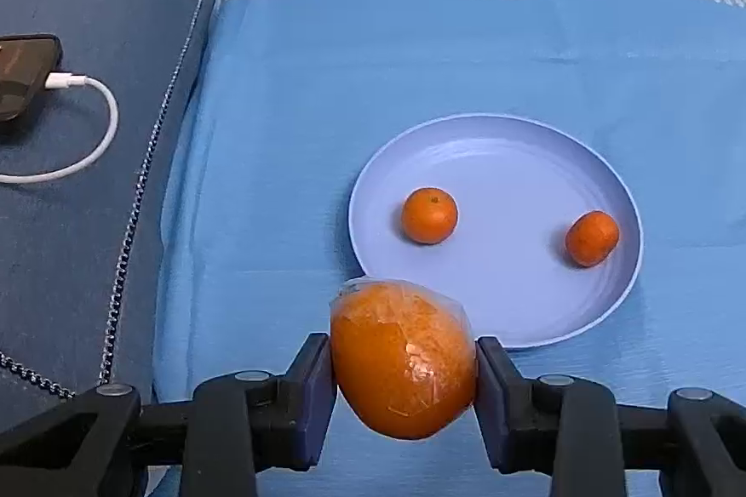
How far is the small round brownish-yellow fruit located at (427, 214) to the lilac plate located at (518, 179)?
0.090 meters

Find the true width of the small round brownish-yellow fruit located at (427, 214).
0.038 meters

